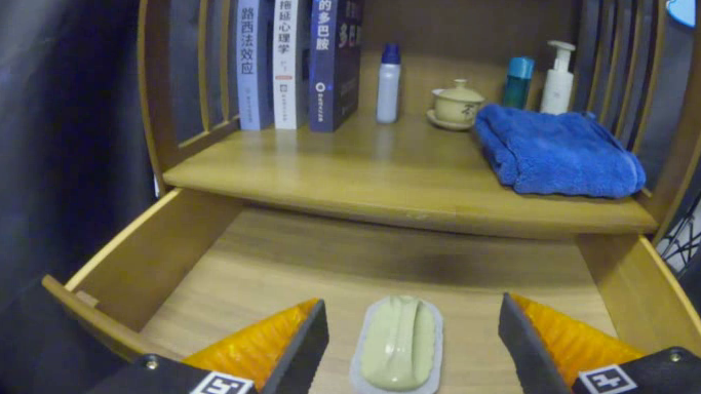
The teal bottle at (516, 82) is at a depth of 43.1 cm.
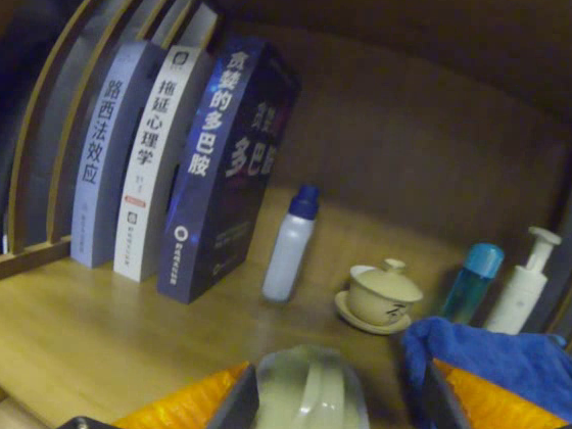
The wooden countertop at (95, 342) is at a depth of 19.0 cm.
